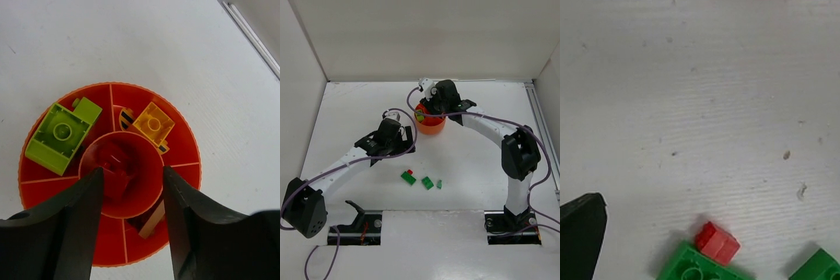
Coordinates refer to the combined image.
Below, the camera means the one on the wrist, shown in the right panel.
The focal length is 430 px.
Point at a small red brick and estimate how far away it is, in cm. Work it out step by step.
Location: (717, 241)
Edges: (700, 231), (733, 256)
Apparent span = √((733 - 700)² + (256 - 231)²) = 41 px
True span ≈ 2.5 cm
Depth = focal length · true span / apparent span = 430 · 2.5 / 41 = 26.2 cm
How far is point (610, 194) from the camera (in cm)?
23.8
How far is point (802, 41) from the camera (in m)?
0.255
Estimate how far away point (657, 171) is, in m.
0.244
